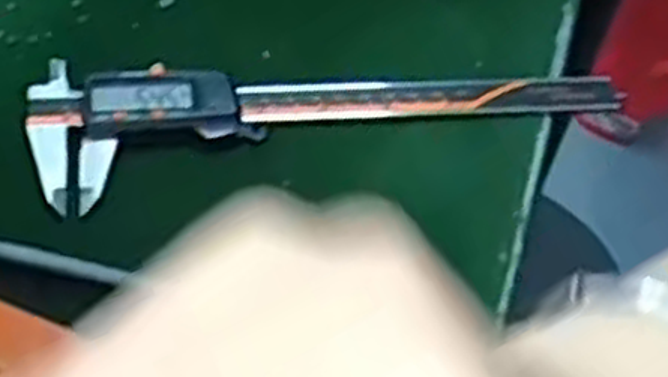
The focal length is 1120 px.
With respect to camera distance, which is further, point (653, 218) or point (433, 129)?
point (653, 218)

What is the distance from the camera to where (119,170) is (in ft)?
1.379

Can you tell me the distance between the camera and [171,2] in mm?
479

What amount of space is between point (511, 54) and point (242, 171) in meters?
0.131

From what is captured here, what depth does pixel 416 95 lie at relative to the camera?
0.454 metres

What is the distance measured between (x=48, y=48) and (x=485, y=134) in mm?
182

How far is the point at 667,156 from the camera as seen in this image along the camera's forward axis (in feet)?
4.466

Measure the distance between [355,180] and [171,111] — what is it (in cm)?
7.6

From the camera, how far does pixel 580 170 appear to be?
1390mm

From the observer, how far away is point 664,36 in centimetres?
125.9

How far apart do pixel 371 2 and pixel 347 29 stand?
0.81 inches

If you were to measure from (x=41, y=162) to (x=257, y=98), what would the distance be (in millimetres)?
89

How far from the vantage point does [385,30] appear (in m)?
0.483

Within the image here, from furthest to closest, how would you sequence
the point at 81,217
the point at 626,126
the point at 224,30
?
the point at 626,126 > the point at 224,30 > the point at 81,217

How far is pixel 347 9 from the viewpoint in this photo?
48.9 cm

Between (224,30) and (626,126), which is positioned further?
(626,126)

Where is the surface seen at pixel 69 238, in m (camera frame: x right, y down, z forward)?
(-0.097, 0.018, 0.409)

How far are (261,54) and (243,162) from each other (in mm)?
60

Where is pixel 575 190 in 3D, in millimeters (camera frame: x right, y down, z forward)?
(294, 1, 1395)

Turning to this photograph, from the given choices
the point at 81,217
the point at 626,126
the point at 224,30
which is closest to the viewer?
the point at 81,217

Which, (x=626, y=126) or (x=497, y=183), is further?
(x=626, y=126)

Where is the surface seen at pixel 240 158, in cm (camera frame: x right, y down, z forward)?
(-3.6, -1.2, 43.0)

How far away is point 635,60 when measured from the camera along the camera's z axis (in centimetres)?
129.5
